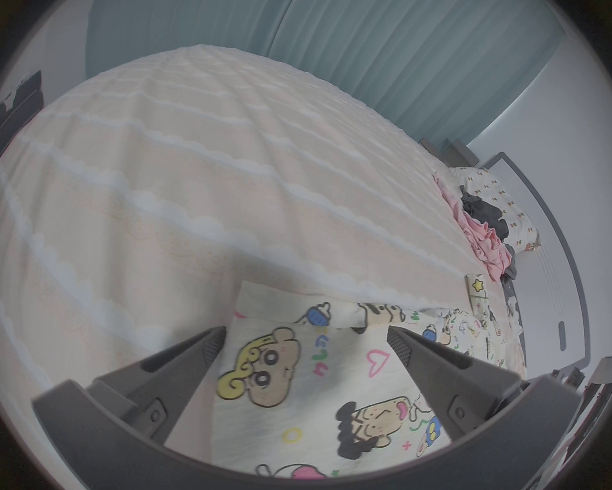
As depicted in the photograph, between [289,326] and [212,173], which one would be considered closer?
[289,326]

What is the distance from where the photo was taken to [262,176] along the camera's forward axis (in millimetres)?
151

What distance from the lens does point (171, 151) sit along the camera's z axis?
0.396 ft

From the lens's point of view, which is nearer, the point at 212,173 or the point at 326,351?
the point at 326,351

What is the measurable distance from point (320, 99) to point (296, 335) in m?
0.56

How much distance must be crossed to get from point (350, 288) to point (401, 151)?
556 mm

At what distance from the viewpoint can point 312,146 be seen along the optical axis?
0.725ft

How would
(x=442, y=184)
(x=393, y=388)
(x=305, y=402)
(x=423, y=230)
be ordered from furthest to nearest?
(x=442, y=184) → (x=423, y=230) → (x=393, y=388) → (x=305, y=402)

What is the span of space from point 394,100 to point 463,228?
3.407 feet

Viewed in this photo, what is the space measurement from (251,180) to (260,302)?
0.11m

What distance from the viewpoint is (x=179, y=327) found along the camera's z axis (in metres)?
0.07

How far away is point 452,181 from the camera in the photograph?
72.1 cm

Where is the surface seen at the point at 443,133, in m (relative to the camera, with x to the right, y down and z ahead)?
(1.171, -0.957, 1.047)

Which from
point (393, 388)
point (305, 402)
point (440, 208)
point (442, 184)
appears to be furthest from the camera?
point (442, 184)

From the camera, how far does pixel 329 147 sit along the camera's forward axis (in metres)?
0.24

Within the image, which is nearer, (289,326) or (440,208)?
(289,326)

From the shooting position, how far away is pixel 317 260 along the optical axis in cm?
13.3

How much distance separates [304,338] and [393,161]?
42.9 centimetres

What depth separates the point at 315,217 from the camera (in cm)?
15.6

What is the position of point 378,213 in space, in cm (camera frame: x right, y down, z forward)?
(9.5, -4.1, 21.0)

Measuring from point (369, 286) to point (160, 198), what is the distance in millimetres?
181

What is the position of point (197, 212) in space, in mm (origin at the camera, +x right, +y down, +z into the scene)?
(-77, -23, 108)

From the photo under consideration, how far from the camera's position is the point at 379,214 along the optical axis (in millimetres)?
210
